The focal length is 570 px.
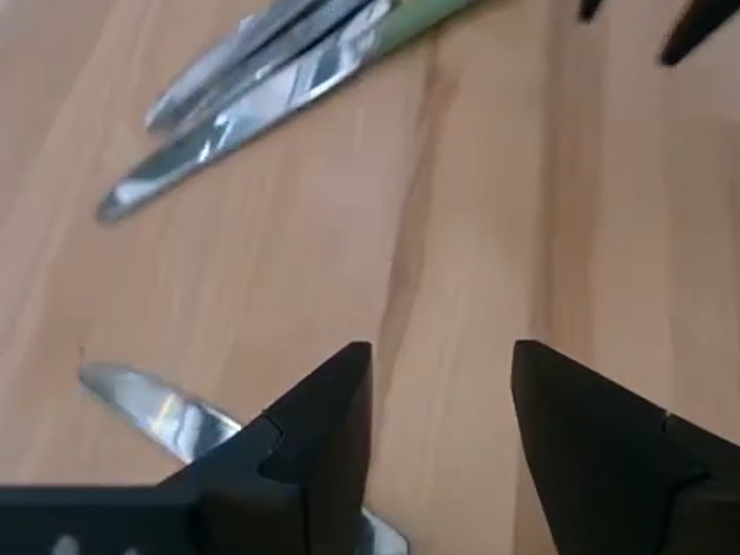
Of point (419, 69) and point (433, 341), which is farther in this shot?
point (419, 69)

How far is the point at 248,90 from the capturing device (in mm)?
227

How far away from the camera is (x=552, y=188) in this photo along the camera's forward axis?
0.676ft

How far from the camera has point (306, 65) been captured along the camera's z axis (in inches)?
9.09

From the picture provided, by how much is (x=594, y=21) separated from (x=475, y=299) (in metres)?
0.143

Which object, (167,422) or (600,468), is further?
(167,422)

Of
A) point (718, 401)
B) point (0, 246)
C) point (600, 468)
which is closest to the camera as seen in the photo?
point (600, 468)

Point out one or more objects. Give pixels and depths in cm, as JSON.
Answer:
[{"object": "green-handled knife", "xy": [171, 418], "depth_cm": 17.5}]

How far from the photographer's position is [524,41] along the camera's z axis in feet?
0.779

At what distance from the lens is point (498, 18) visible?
0.797 ft

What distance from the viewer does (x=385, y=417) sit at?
174mm

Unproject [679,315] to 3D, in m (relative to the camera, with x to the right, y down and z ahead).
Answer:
(0.102, 0.012, 0.185)

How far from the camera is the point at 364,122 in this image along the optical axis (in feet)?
0.726

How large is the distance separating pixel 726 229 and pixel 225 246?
0.581ft

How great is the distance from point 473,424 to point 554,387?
3.69 inches

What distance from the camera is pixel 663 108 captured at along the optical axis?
22.1 centimetres

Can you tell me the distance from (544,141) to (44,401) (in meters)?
0.194

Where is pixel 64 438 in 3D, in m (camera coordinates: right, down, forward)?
(-0.092, 0.049, 0.174)
